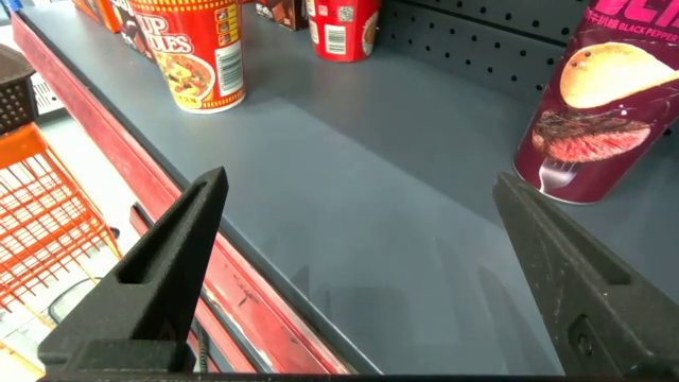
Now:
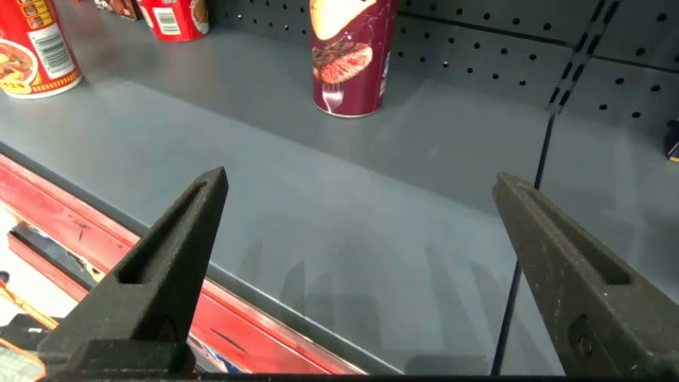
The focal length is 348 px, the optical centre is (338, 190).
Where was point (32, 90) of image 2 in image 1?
[202, 106]
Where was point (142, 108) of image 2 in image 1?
[310, 144]
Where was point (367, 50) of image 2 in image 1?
[643, 132]
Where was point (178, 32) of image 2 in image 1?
[343, 52]
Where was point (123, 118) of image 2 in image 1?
[290, 154]
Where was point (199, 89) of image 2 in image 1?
[371, 128]
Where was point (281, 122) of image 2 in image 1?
[477, 194]
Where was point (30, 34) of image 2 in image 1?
[216, 51]
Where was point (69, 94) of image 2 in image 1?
[232, 113]
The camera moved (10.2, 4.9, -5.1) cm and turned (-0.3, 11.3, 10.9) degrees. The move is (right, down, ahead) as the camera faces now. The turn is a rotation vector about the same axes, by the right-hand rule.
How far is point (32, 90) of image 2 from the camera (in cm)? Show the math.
Same point in image 1: (202, 106)
Lens distortion: small
With the camera's turn undone = (202, 106) rotated by (0.3, -11.3, -10.9) degrees = (99, 132)
Disparity in x = 99 - 32 = 67 px
Pixels from centre = 99 - 338 = -239 px
Depth = (focal length * move right - pixels from centre * move ahead) / disparity = (348 * 10.2 - (-239) * (-5.1)) / 67 = (3549.6 - 1218.9) / 67 = 2330.7 / 67 = 34.8 cm
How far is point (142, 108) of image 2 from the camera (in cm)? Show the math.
Same point in image 1: (310, 144)
Lens distortion: small
With the camera's turn undone = (310, 144) rotated by (0.3, -11.3, -10.9) degrees = (230, 153)
Disparity in x = 230 - 142 = 88 px
Pixels from centre = 230 - 338 = -108 px
Depth = (focal length * move right - pixels from centre * move ahead) / disparity = (348 * 10.2 - (-108) * (-5.1)) / 88 = (3549.6 - 550.8) / 88 = 2998.8 / 88 = 34.1 cm
